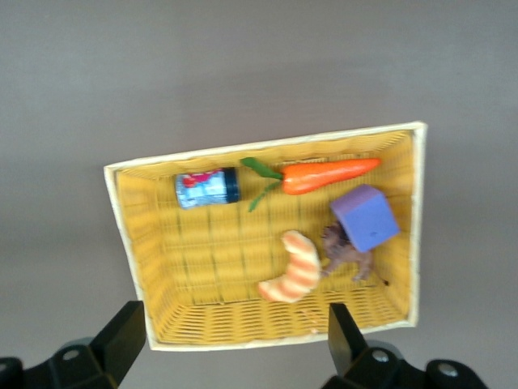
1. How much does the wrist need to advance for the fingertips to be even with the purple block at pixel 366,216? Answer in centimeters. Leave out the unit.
24.1
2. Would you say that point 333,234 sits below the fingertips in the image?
no
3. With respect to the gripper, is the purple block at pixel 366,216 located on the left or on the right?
right
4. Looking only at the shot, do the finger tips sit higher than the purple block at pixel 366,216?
no
